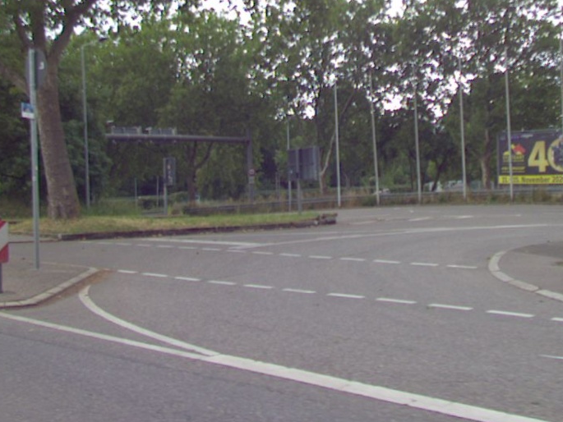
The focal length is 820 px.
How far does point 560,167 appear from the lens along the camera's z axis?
4242 cm

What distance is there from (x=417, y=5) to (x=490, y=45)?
5.11 metres

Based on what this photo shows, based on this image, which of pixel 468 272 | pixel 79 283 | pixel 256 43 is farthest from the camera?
pixel 256 43

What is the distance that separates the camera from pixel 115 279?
11.6 metres

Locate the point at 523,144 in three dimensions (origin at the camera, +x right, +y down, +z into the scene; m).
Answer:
(13.01, -3.51, 44.00)

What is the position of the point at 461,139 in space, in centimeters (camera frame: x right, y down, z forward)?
(1033, -397, 4689)

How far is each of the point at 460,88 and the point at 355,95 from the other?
800cm

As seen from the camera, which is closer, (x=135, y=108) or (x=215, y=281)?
(x=215, y=281)

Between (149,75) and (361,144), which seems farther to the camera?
(149,75)

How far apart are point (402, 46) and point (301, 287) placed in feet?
120

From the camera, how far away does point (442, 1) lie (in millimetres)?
44223

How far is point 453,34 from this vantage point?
4468 centimetres

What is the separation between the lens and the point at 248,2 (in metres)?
24.8

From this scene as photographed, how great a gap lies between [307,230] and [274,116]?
39810mm

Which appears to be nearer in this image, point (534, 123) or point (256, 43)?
point (534, 123)

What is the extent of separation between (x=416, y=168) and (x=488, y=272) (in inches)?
1523

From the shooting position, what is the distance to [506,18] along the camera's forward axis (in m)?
45.0

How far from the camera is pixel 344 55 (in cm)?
5102

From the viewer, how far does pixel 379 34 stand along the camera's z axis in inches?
1933

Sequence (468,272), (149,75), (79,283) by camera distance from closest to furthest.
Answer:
(79,283), (468,272), (149,75)

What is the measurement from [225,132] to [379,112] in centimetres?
1389

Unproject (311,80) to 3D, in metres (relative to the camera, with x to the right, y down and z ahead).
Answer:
(1.94, -8.12, 52.18)

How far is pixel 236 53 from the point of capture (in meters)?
53.9
